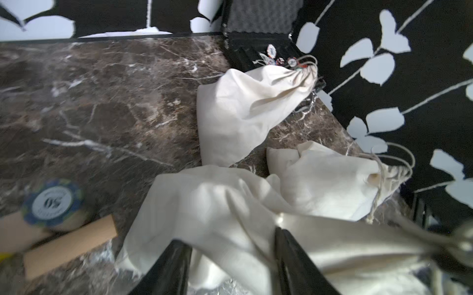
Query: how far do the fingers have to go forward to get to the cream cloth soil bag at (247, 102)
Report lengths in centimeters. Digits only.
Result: 21.9
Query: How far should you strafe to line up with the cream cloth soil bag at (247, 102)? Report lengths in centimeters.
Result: right by 2.6
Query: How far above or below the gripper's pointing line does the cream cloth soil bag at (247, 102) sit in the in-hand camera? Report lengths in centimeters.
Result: up by 1.8
